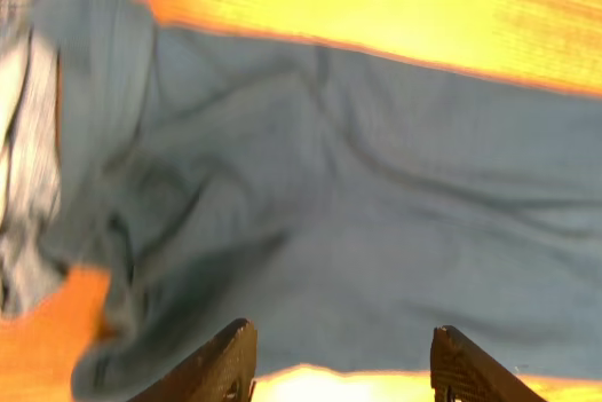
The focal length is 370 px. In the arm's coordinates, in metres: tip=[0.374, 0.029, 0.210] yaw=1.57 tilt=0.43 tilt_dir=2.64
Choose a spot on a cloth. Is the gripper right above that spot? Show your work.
Cloth: pixel (354, 198)
Going straight down, the gripper lands at: (288, 224)
Offset right in the picture ≈ 0.056 m
Offset up in the picture ≈ 0.021 m
Picture right, in the arm's axes = (cos(yaw), sin(yaw)) = (cos(1.57), sin(1.57)) = (0.001, 1.000)
Picture up, in the arm's axes = (-sin(yaw), cos(yaw)) = (-1.000, 0.001)
Move = offset right × picture right + offset up × picture up = 0.056 × (0.001, 1.000) + 0.021 × (-1.000, 0.001) = (-0.021, 0.056) m
New position = tip + move = (0.374, 0.029) + (-0.021, 0.056) = (0.353, 0.085) m
Length of the move = √((-0.021)² + 0.056²) = 0.060 m
Lined up (within 0.02 m)? 0.060 ≥ 0.02, so no
